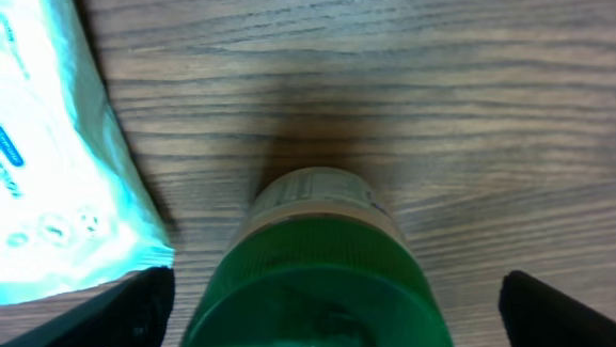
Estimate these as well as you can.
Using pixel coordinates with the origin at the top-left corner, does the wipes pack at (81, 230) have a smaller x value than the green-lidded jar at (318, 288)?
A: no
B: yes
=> B
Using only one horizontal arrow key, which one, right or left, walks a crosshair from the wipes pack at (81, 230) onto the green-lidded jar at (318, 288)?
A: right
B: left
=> A
